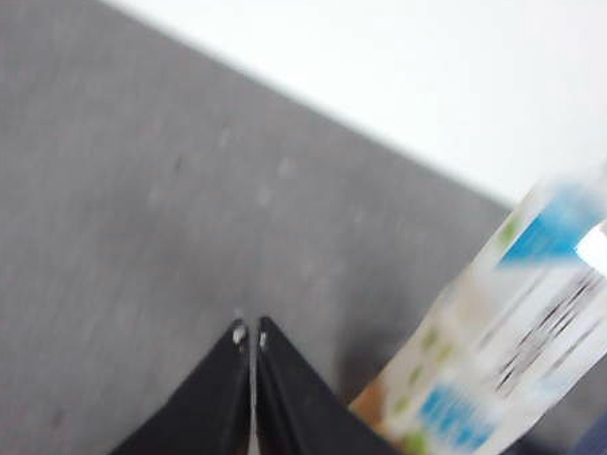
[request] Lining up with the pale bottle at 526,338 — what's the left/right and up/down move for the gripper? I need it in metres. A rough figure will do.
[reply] 0.11 meters to the right, then 0.07 meters down
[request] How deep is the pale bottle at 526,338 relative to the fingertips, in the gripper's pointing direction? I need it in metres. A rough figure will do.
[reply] 0.10 meters
